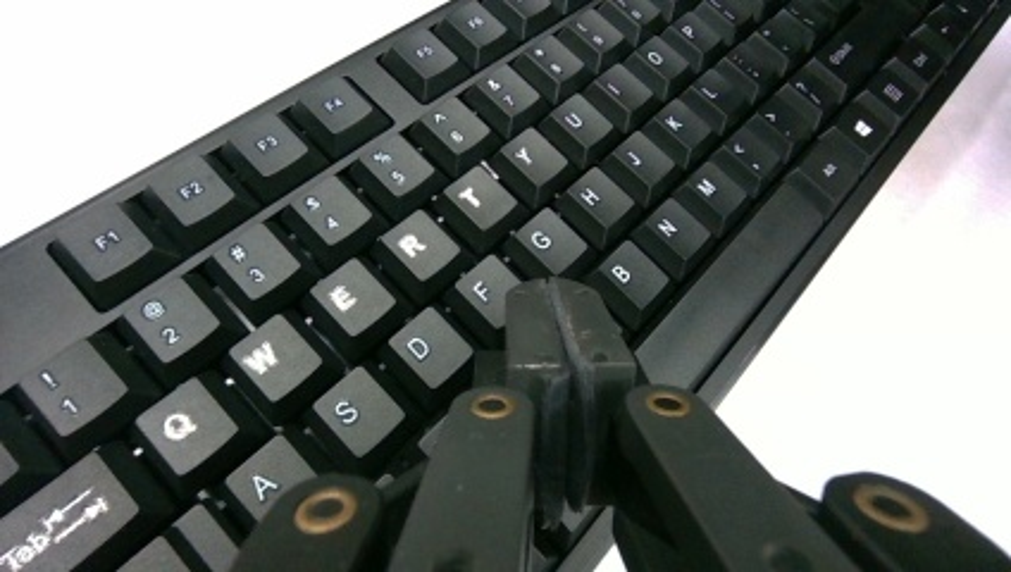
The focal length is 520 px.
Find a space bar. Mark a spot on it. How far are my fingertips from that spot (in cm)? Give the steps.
Where the fingertips would meet: pixel (552, 316), depth: about 11.2 cm
Space bar: pixel (678, 351), depth: about 11.9 cm
Ahead = object depth - fingertip depth = 11.9 - 11.2 = 0.7 cm
Right of the fingertips: about 3.0 cm
Down from the fingertips: about 0.9 cm
Straight-line distance = sqrt(ahead^2 + right^2 + down^2) = sqrt(0.7^2 + 3.0^2 + 0.9^2) = 3.2 cm
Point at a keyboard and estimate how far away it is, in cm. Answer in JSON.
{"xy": [158, 444], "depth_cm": 9.1}
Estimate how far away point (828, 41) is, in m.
0.175
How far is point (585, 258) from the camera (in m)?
0.123
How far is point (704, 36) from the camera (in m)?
0.159
